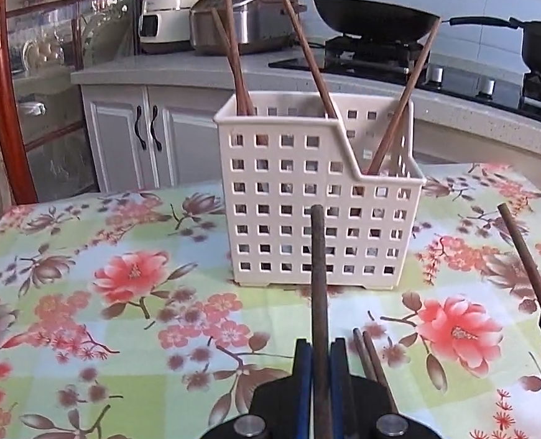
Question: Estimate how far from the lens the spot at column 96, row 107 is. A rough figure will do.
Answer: 114 centimetres

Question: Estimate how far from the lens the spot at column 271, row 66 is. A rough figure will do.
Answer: 79 centimetres

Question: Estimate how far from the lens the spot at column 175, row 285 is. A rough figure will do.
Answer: 33 centimetres

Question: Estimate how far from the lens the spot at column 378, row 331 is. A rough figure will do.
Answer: 28 centimetres

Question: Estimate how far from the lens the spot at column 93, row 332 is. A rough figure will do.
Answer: 28 centimetres

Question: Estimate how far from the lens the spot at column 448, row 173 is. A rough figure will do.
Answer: 53 centimetres

